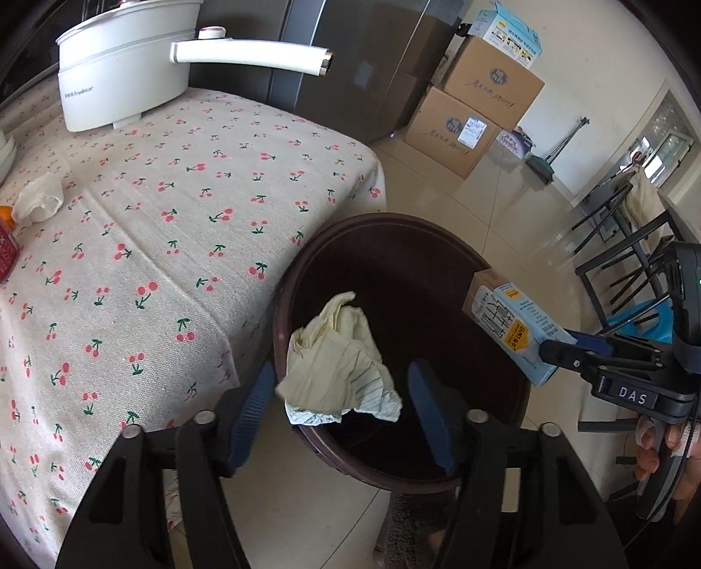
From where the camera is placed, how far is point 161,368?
0.110 metres

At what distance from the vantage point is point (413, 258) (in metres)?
0.313

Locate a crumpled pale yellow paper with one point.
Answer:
[342, 368]

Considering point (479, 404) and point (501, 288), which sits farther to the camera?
point (479, 404)

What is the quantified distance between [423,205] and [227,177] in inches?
29.45

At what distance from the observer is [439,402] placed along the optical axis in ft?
0.266

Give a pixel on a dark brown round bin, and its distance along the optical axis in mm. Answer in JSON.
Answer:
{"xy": [438, 237], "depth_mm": 287}

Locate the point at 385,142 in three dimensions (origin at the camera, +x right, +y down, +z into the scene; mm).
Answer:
(176, -631, 969)

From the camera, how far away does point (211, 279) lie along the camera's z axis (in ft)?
0.474

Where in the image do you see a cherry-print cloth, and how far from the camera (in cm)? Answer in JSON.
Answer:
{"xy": [154, 219], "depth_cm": 15.4}

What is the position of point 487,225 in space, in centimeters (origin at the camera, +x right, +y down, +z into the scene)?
(57.2, -27.6, 92.7)

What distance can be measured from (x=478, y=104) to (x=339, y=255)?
1047mm

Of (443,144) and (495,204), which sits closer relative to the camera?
(443,144)

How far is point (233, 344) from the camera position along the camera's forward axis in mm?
155

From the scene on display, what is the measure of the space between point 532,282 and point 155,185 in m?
1.134

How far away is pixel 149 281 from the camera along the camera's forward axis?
13.1 centimetres

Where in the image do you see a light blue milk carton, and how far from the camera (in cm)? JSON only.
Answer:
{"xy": [517, 333], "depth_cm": 19.0}

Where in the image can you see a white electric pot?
[127, 66]

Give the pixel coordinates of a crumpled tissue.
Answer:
(40, 199)

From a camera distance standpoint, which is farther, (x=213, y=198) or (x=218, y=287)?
(x=213, y=198)

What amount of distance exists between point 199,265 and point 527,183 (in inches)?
86.87

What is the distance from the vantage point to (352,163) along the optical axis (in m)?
0.251

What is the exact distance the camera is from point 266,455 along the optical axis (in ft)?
1.184
